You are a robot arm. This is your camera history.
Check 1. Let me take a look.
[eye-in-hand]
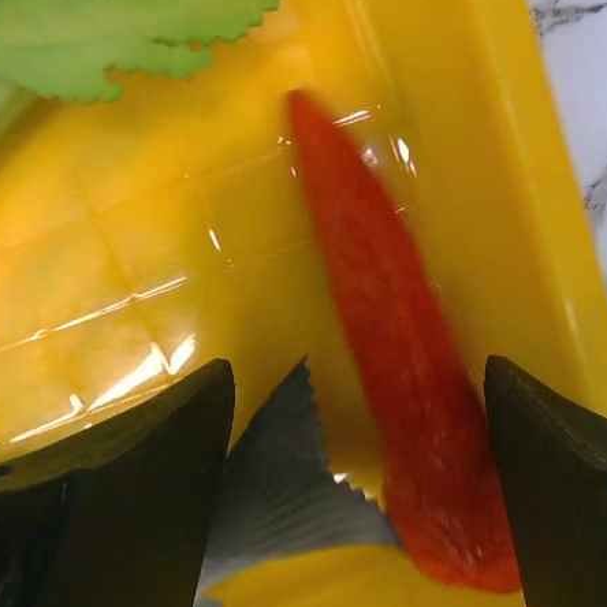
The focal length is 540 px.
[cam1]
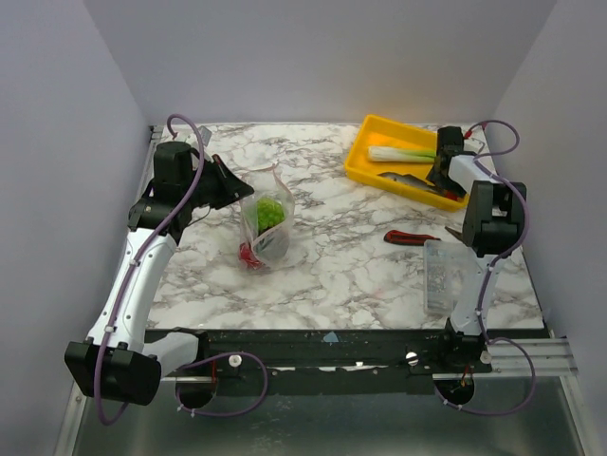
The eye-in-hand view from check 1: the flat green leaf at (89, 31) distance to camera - 114 mm
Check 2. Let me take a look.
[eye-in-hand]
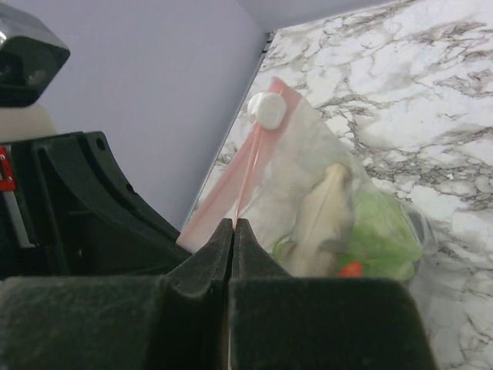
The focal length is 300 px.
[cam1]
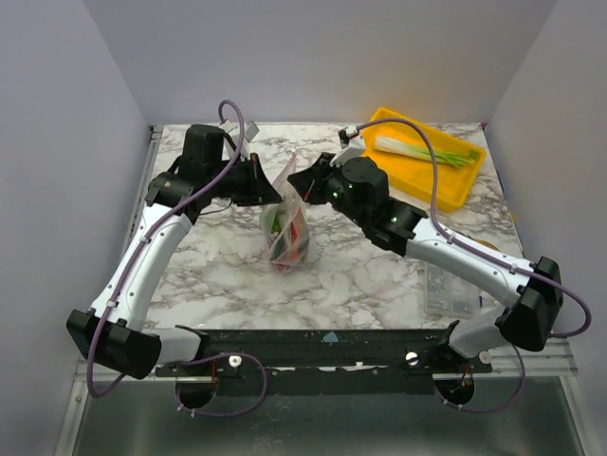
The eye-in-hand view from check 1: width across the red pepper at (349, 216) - 26 mm
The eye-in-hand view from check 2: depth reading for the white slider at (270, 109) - 133 mm
